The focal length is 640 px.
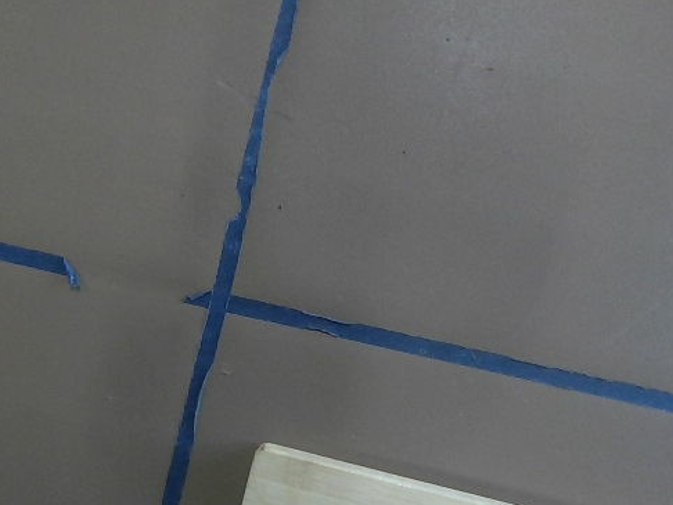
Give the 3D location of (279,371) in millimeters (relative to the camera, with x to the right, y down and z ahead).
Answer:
(-31, 65, 346)

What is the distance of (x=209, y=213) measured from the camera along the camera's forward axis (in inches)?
13.96

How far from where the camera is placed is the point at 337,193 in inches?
13.93

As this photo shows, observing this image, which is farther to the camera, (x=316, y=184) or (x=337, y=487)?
(x=316, y=184)

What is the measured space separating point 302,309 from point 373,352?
4.5 centimetres

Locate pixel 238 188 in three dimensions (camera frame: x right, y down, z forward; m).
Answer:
(-0.054, -0.035, 0.356)

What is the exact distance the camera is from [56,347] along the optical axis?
0.351 metres

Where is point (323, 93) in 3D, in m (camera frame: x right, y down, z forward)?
(-0.007, -0.088, 0.359)

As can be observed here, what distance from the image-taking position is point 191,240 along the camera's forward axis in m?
0.354

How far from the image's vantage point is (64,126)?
14.22 inches

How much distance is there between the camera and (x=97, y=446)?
345mm

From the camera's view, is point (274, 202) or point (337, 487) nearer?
point (337, 487)

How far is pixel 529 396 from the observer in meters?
0.342

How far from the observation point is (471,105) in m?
0.356

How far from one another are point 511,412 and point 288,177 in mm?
175

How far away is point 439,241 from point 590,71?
12.5 centimetres

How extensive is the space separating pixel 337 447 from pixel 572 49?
0.253 m

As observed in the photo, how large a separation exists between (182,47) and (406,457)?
258mm

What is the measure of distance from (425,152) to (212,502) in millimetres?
223

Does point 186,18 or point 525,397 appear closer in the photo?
point 525,397

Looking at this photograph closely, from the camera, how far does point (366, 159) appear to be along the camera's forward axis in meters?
0.355
